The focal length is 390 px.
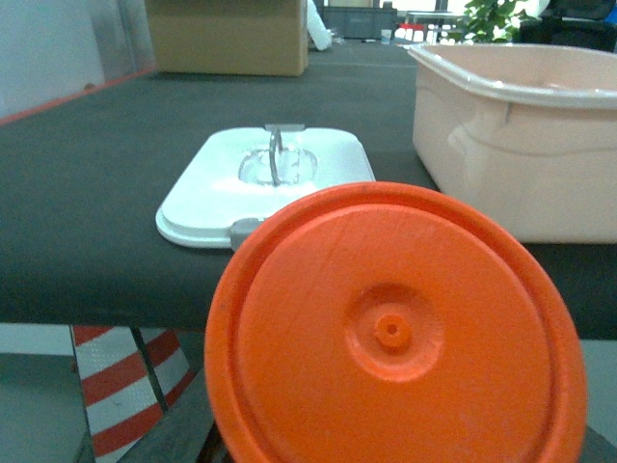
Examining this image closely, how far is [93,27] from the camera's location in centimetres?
104.7

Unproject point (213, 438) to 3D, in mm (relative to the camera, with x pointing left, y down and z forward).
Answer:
(19, 35, 69)

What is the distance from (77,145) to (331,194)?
2.272ft

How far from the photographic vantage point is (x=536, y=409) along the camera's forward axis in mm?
61

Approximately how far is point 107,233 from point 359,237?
1.286 feet

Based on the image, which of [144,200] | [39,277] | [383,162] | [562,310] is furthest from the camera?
[383,162]

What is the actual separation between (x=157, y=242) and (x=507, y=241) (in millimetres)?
367

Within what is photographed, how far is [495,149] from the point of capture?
0.314m

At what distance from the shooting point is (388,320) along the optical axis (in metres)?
0.067

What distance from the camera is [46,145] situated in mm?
619

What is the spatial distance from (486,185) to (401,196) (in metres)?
0.303

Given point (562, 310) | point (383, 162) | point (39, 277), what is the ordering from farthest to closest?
point (383, 162), point (39, 277), point (562, 310)

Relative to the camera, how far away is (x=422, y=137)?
1.681ft

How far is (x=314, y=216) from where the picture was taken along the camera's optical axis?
2.61 inches

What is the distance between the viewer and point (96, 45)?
106.4 centimetres

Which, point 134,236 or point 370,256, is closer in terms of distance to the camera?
point 370,256

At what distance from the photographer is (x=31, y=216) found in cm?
41.7

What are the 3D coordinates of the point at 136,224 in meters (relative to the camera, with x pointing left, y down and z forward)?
(0.190, -0.018, 0.406)

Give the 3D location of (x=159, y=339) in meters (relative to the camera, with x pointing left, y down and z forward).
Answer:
(0.326, 0.203, 0.801)

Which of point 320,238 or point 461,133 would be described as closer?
point 320,238

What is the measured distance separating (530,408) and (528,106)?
10.79 inches

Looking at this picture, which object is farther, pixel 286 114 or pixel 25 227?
pixel 286 114

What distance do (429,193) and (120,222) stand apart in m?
0.412
